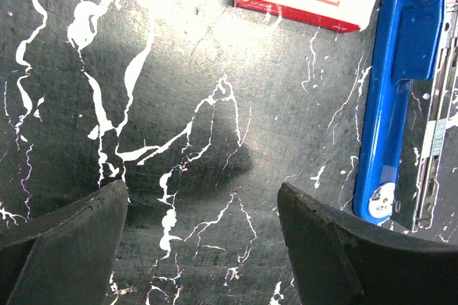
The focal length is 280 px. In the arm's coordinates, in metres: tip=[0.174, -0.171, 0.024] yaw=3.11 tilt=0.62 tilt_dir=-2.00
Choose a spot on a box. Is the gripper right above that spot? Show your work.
Box: pixel (338, 15)
Spot straight below the gripper: (196, 179)
Offset right in the image ≈ 0.066 m
Offset up in the image ≈ 0.087 m
Image right, in the arm's axes = (cos(yaw), sin(yaw)) = (cos(3.11), sin(3.11)) = (-1.000, 0.032)
Image up, in the arm's axes = (-sin(yaw), cos(yaw)) = (-0.032, -1.000)
Move = offset right * image right + offset up * image up = 0.066 * (-1.000, 0.032) + 0.087 * (-0.032, -1.000) = (-0.069, -0.085) m
Goal = tip + move = (0.174, -0.171) + (-0.069, -0.085) = (0.105, -0.256) m
Length of the move = sqrt((-0.069)^2 + (-0.085)^2) = 0.109 m
Lined up (within 0.02 m)? 0.109 >= 0.02, so no
